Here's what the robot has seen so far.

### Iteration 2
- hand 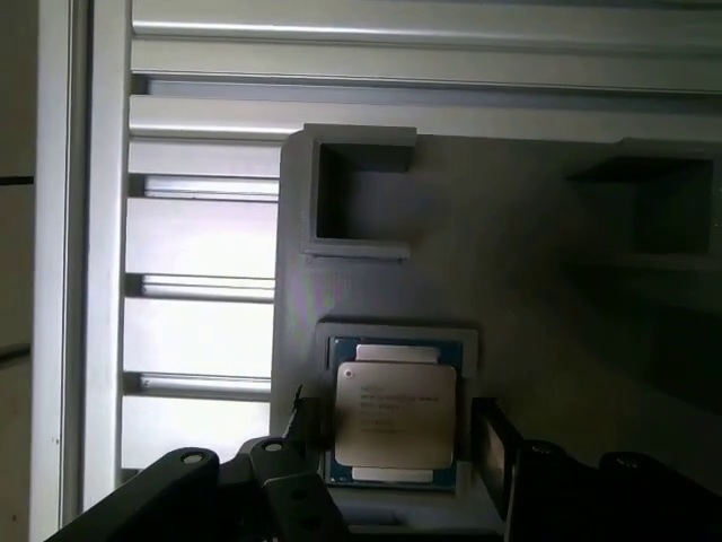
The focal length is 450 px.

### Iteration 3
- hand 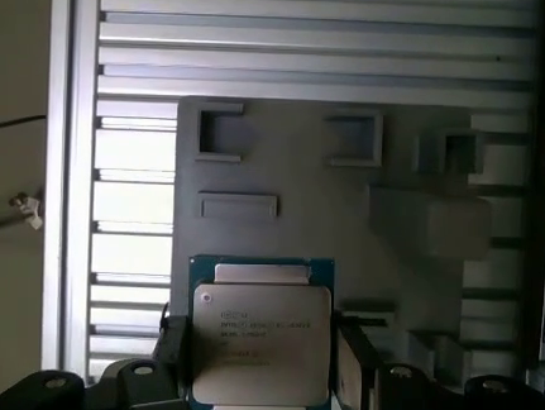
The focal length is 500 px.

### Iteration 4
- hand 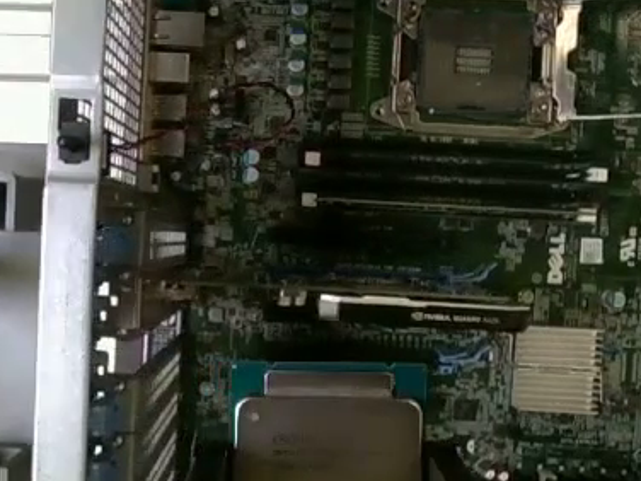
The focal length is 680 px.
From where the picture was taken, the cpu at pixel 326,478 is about 6.1 inches away.
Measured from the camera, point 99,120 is 8.0 inches away.
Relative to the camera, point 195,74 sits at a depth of 13.6 inches.
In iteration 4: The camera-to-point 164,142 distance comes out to 13.2 inches.
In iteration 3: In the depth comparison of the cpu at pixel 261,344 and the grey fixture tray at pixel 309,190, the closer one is the cpu.
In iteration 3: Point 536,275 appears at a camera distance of 15.1 inches.
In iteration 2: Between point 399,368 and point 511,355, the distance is 1.8 inches.
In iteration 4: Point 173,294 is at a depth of 11.4 inches.
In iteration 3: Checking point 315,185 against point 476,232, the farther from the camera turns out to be point 315,185.
